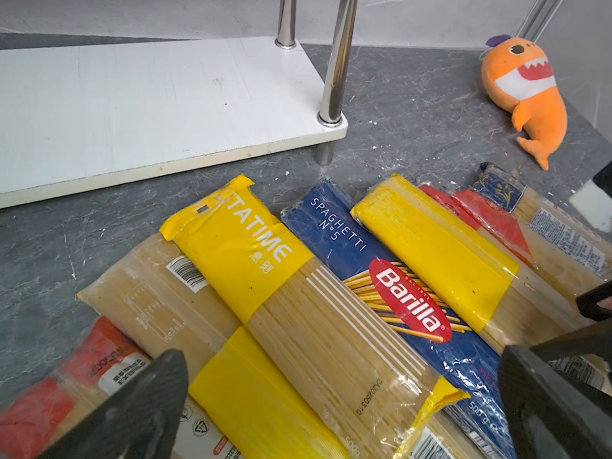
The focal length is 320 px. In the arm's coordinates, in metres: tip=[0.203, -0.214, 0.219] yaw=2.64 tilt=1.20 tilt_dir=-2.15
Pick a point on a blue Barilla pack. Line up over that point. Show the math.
Blue Barilla pack: pixel (317, 218)
Going straight down, the gripper lands at: (288, 443)
Offset right in the image ≈ 0.008 m
Offset up in the image ≈ 0.161 m
Image right, in the arm's axes = (cos(yaw), sin(yaw)) = (cos(2.64), sin(2.64)) = (-0.877, 0.481)
Image up, in the arm's axes = (-sin(yaw), cos(yaw)) = (-0.481, -0.877)
Move = offset right × image right + offset up × image up = 0.008 × (-0.877, 0.481) + 0.161 × (-0.481, -0.877) = (-0.084, -0.137) m
Target = tip + move = (0.203, -0.214) + (-0.084, -0.137) = (0.119, -0.351) m
Distance to move = √((-0.084)² + (-0.137)²) = 0.161 m
Lined up already (within 0.02 m)? 0.161 ≥ 0.02, so no
